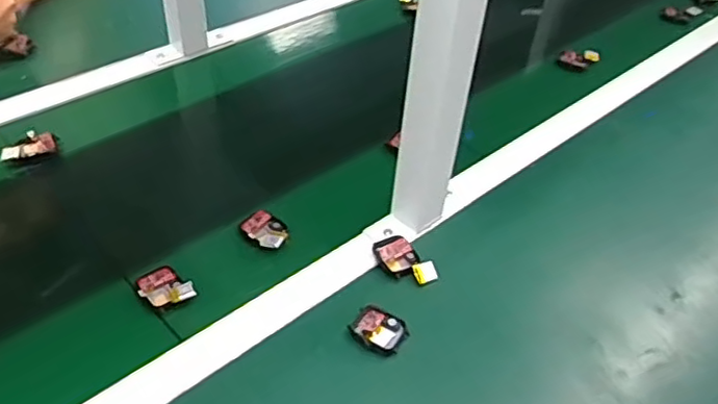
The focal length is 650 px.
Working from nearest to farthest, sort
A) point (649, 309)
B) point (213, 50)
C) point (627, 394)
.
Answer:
point (627, 394) < point (649, 309) < point (213, 50)

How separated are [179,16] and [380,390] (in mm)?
557

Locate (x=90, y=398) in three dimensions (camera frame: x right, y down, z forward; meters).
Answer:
(-0.225, 0.164, 0.540)

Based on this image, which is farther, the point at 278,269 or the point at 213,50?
the point at 213,50

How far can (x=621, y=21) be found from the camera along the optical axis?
1.098 meters

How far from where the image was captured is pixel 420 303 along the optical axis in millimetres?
577

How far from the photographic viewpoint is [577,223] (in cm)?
80.4

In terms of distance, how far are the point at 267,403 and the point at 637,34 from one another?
90.1 cm

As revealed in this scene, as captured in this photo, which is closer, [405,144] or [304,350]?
[304,350]

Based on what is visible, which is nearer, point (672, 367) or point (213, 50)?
point (672, 367)

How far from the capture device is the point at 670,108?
0.841 metres

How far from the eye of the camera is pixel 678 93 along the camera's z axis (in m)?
0.862

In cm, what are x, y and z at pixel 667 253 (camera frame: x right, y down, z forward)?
(30.8, 5.1, 64.5)

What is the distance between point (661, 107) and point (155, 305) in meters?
0.675

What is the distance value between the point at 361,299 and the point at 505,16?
149.0 cm

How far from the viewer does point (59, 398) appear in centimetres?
53.4

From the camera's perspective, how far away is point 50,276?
1155 mm

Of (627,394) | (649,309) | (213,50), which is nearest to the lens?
(627,394)

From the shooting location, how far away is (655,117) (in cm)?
83.5

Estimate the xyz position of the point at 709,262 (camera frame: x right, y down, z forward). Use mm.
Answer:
(339, 59, 625)

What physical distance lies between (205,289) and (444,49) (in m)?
0.299

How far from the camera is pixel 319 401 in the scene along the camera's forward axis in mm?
519

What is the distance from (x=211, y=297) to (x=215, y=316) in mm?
19
